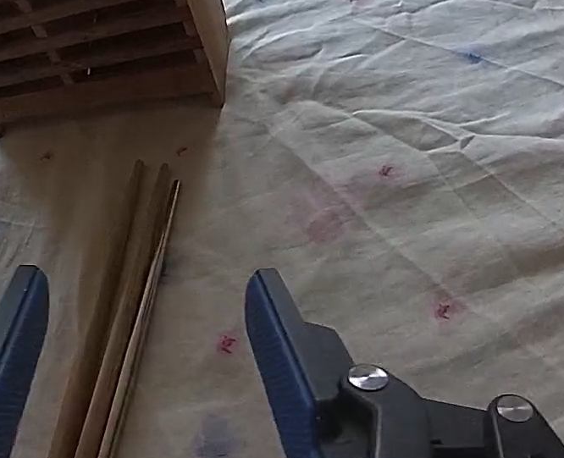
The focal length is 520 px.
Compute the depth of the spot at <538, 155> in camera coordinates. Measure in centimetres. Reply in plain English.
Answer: Roughly 19.7 cm from the viewpoint.
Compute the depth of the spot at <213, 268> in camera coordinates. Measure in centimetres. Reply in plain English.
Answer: Roughly 19.7 cm from the viewpoint.
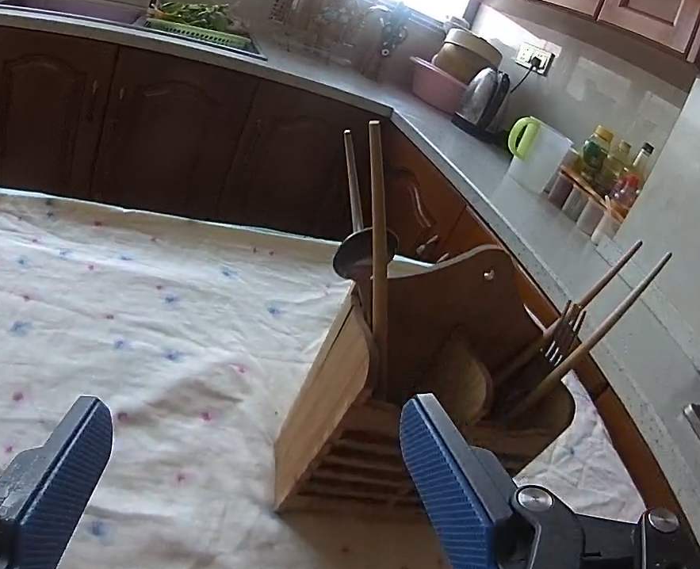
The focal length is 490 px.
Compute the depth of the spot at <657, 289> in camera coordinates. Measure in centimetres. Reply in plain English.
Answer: Roughly 83.4 cm from the viewpoint.
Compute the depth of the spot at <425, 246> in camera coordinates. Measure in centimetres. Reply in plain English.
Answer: Roughly 102.2 cm from the viewpoint.
